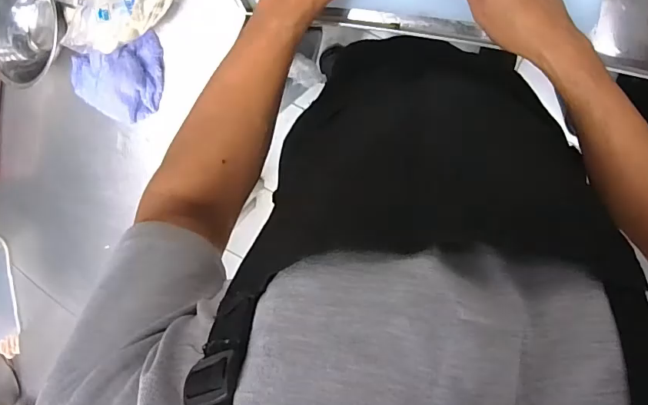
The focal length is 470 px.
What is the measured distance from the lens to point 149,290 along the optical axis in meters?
0.274

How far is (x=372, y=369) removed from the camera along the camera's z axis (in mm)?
167

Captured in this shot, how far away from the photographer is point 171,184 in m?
0.376

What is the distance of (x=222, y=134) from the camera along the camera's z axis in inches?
15.29

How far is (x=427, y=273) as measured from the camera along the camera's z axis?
19.9 cm

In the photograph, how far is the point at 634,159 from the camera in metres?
0.316

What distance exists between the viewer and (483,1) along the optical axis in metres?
0.364

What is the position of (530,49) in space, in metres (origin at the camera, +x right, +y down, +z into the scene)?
(0.167, -0.118, 0.338)

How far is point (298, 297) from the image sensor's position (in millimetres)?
198

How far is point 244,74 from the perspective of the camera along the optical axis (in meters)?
0.396
